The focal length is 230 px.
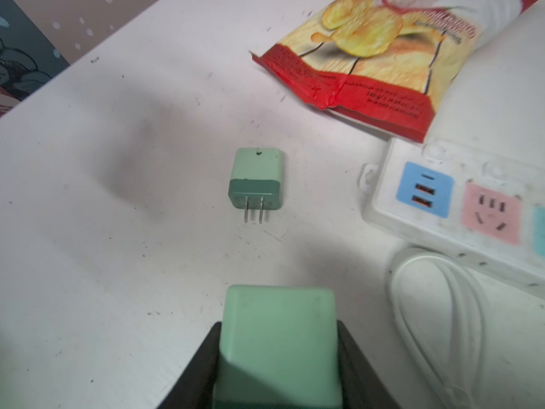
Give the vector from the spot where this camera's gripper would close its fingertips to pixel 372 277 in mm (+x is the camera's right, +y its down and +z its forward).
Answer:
(72, 1, 73)

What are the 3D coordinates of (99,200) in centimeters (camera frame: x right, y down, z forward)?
(-16.2, -0.4, 22.0)

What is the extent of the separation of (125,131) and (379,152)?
26.4 cm

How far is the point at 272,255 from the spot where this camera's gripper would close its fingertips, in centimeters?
8.8

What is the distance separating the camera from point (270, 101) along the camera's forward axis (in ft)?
0.820

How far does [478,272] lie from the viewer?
162 millimetres

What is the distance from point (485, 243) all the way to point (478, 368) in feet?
0.238

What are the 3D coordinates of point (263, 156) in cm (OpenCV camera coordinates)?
(-0.7, -3.7, 19.0)

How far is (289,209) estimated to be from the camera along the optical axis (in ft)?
0.645

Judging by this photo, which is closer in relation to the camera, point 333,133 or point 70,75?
point 333,133

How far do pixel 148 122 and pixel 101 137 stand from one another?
0.052 meters

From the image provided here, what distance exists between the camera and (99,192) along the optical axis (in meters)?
0.223

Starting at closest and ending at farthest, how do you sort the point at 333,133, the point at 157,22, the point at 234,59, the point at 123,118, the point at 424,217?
1. the point at 424,217
2. the point at 333,133
3. the point at 123,118
4. the point at 234,59
5. the point at 157,22

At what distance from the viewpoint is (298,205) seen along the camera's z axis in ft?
0.647

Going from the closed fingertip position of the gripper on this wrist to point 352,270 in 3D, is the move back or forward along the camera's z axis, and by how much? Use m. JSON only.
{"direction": "forward", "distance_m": 0.077}

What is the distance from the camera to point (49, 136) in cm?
26.0

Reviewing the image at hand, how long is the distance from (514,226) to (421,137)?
0.256 feet

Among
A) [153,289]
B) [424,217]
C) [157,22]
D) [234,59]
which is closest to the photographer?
[424,217]

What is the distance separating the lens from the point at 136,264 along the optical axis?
191 mm

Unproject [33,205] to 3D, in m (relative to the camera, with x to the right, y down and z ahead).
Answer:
(-0.228, 0.000, 0.225)

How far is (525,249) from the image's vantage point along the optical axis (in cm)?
13.8

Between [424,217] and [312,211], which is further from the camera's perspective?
[312,211]

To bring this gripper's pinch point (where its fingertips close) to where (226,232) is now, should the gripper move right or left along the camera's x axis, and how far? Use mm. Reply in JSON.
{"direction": "left", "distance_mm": 39}

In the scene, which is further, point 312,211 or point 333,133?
point 333,133

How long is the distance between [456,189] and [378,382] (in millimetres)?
148

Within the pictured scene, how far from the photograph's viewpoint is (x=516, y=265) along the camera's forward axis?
136 millimetres

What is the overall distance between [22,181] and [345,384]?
0.331m
